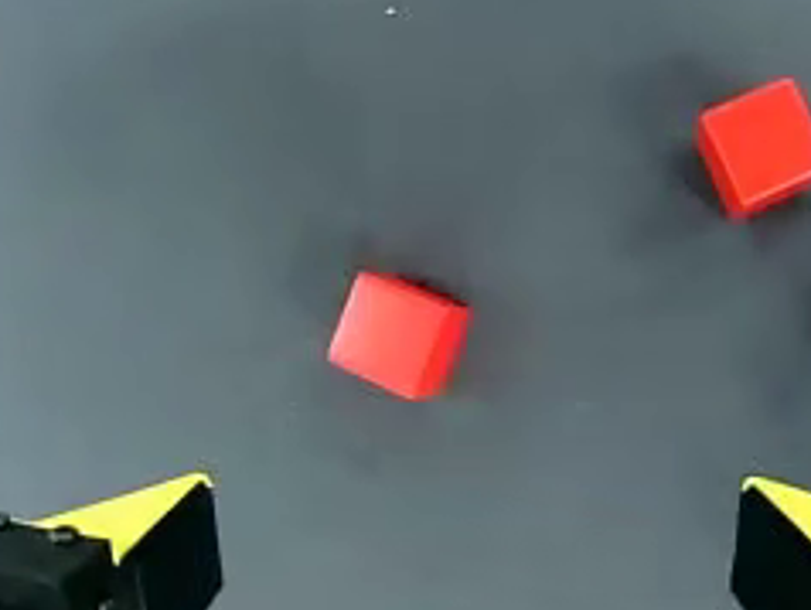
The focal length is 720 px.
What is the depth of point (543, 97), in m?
0.24
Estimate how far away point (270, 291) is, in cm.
25.3
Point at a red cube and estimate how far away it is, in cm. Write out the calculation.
Location: (396, 339)
Edge pixels: (380, 387), (419, 285)
Size in pixels = sqrt((419 - 380)**2 + (387 - 285)**2) = 109 px
Real size ~ 3.3 cm
Distance = focal length * real size / size in pixels = 720 * 3.3 / 109 = 21.8 cm
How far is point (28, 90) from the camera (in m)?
0.30
